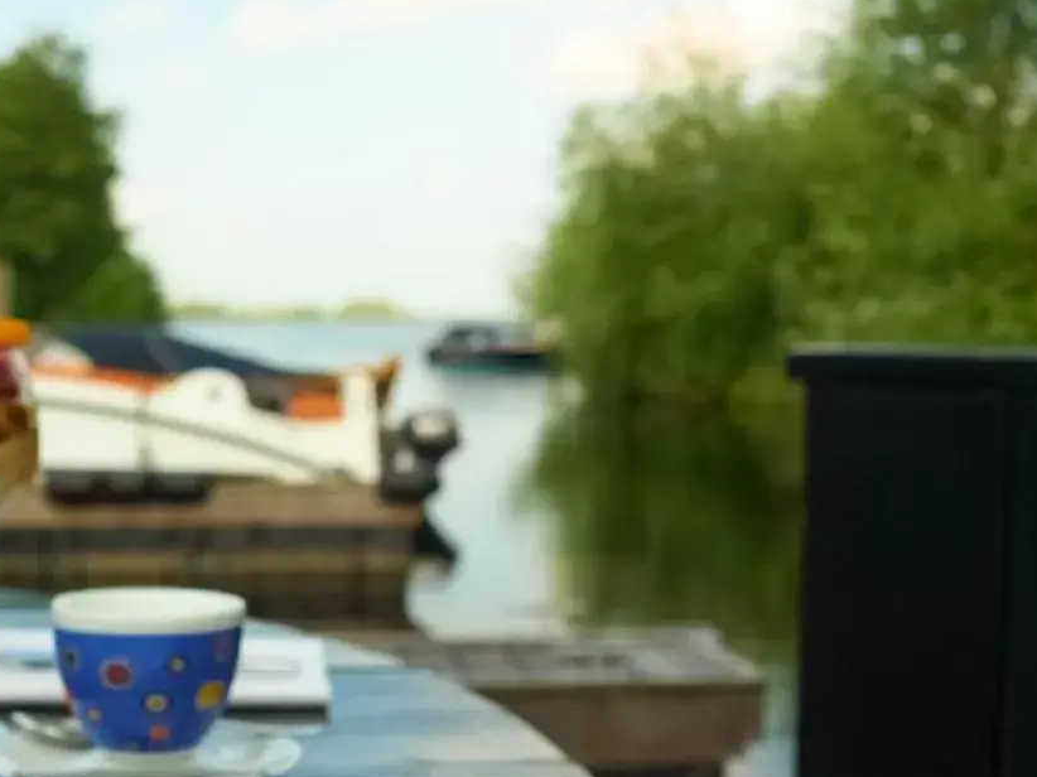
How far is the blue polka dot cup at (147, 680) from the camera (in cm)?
104.5
